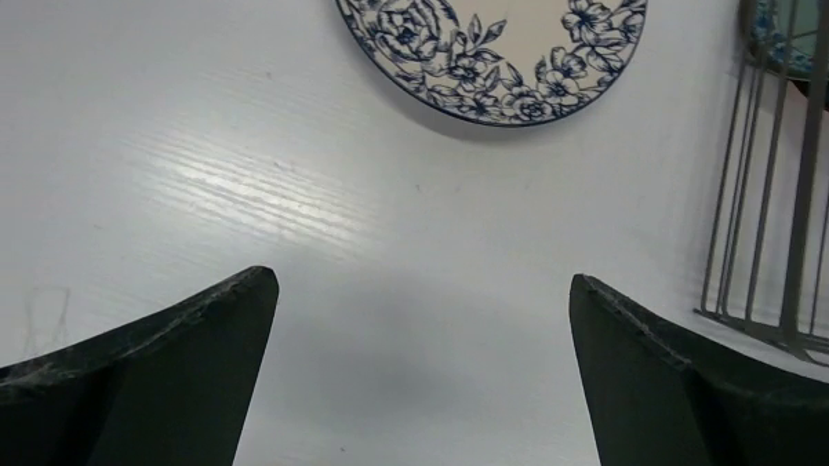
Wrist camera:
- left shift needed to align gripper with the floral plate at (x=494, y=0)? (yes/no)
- no
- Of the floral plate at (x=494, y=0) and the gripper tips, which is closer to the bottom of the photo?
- The gripper tips are nearer the bottom of the photo than the floral plate at (x=494, y=0).
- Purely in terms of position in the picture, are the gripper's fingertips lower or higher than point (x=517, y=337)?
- In the picture, the gripper's fingertips appear higher than point (x=517, y=337).
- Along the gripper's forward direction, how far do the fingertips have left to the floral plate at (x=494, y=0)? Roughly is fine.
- About 26 cm along the axis.
